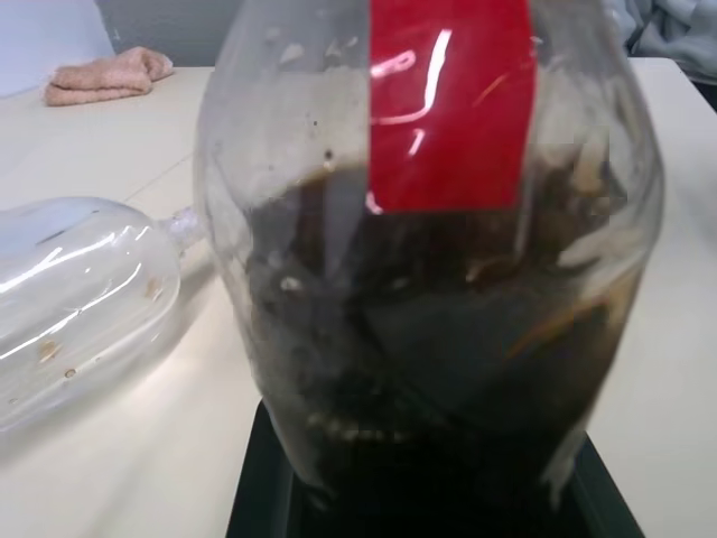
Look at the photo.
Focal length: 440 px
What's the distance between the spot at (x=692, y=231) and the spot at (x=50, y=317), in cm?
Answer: 30.1 centimeters
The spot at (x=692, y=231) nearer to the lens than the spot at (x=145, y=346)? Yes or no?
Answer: no
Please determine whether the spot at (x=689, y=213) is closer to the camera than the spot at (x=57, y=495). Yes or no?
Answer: no
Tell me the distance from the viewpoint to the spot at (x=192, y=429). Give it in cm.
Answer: 16.1 centimeters
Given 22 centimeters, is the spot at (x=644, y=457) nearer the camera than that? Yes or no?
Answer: yes
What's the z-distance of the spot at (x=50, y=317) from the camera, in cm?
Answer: 15.9 centimeters
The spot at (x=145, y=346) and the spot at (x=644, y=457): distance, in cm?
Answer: 19.1 centimeters
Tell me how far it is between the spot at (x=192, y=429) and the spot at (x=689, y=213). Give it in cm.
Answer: 27.7 centimeters
